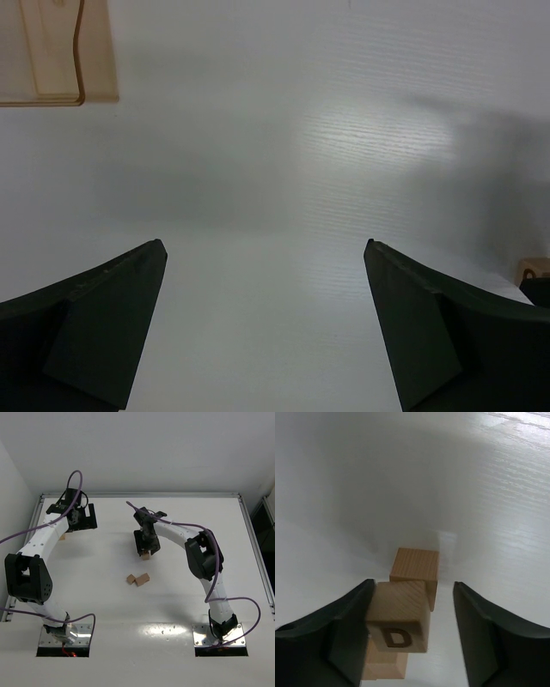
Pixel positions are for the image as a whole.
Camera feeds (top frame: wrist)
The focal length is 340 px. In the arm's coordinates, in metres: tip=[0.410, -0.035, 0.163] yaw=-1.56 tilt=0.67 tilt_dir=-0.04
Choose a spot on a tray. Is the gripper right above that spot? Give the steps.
Tray: pixel (52, 51)
Where the gripper would land: (263, 193)
Offset right in the image ≈ -0.166 m
Offset up in the image ≈ 0.116 m
Image right, in the arm's axes = (cos(yaw), sin(yaw)) = (cos(-1.56), sin(-1.56)) = (0.011, -1.000)
Image up, in the arm's axes = (-sin(yaw), cos(yaw)) = (1.000, 0.011)
Move = offset right × image right + offset up × image up = -0.166 × (0.011, -1.000) + 0.116 × (1.000, 0.011) = (0.114, 0.167) m
Goal = tip + move = (0.410, -0.035) + (0.114, 0.167) = (0.524, 0.132) m
Distance to move = √(0.114² + 0.167²) = 0.202 m
Lined up (within 0.02 m)? 0.202 ≥ 0.02, so no
